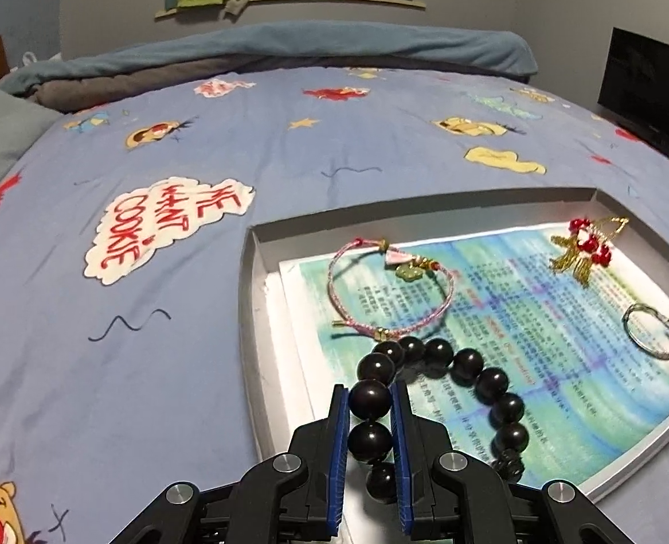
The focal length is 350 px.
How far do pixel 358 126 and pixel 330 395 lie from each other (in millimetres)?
390

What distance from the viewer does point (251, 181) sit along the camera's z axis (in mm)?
319

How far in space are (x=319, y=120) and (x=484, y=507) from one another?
1.643 ft

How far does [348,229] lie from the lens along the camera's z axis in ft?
0.72

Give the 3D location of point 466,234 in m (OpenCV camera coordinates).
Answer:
(0.094, -0.028, 0.240)

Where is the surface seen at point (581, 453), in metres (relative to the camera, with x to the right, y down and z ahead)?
(0.108, 0.078, 0.112)

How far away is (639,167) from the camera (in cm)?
42.2

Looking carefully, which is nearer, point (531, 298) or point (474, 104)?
point (531, 298)

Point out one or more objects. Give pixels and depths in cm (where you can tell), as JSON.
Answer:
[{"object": "blue cartoon-print bedspread", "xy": [85, 360], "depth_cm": 16.3}, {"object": "printed sheet", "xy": [532, 320], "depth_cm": 17.7}, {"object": "tray", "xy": [251, 331], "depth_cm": 15.3}, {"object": "black bead bracelet", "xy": [467, 364]}]

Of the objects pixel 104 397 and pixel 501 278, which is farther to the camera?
pixel 501 278

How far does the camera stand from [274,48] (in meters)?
0.87

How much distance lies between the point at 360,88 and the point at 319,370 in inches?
25.83

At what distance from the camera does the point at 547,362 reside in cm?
15.4

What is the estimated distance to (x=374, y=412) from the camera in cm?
10.6

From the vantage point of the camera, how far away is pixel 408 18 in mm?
1783

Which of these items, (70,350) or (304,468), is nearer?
(304,468)

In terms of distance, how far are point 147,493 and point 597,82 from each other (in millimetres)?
2137

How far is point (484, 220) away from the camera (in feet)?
0.78
